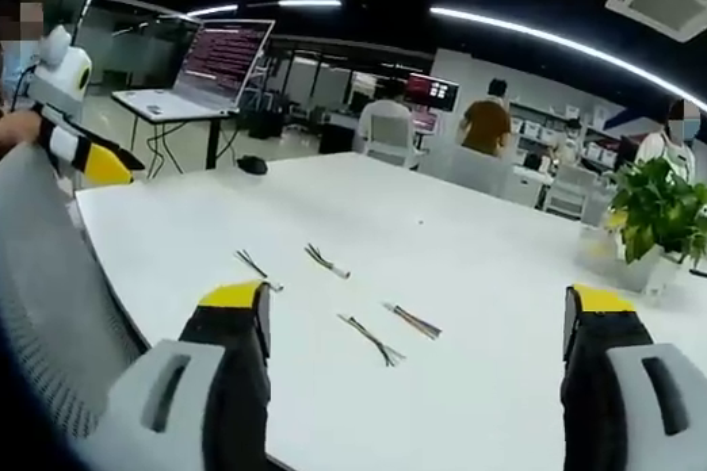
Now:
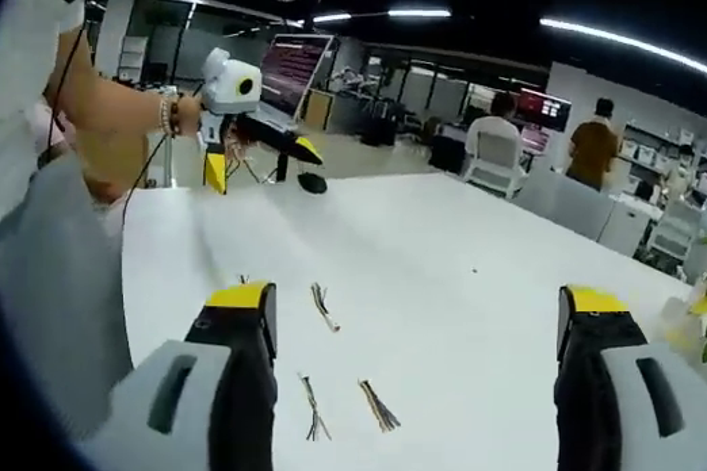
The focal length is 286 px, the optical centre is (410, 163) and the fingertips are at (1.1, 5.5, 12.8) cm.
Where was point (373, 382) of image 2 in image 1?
[402, 305]
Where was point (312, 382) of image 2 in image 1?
[358, 321]
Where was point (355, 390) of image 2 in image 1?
[391, 315]
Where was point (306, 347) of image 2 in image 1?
[331, 294]
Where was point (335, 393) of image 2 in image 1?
[379, 322]
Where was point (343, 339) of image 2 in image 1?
[358, 281]
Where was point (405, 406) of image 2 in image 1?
[436, 316]
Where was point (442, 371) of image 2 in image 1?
[443, 288]
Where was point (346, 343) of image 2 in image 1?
[363, 283]
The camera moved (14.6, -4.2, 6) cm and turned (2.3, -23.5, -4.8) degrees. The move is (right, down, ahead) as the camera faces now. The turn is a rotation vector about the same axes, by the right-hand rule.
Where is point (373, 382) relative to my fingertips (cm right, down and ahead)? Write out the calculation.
In image 1: (402, 305)
Lens distortion: large, but it mostly cancels out here
With the camera's turn undone = (402, 305) rotated by (-2.3, 23.5, 4.8) degrees = (512, 334)
Disparity in x = 512 − 373 = 139 px
Pixels from centre = 512 − 410 = 102 px
Depth = (focal length × move right − pixels from centre × move ahead) ÷ disparity = (286 × 14.6 − 102 × 6) ÷ 139 = (4175.6 − 612) ÷ 139 = 3563.6 ÷ 139 = 25.6 cm
Right of the camera ≈ -4.4 cm
Down from the camera ≈ 25.2 cm
Offset = (right, down, depth) − fingertips = (-4.4, 25.2, 25.6) − (1.1, 5.5, 12.8) = (-5.5, 19.7, 12.8) cm
Between the fingers? no
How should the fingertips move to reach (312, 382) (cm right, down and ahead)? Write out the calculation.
In image 1: (358, 321)
Lens distortion: too large to triangulate
Depth ≈ 22.5 cm
Right of the camera ≈ -10.6 cm
Down from the camera ≈ 23.4 cm
Offset = (right, down, depth) − fingertips = (-10.6, 23.4, 22.5) − (1.1, 5.5, 12.8) = (-11.7, 17.9, 9.7) cm
Between the fingers? no
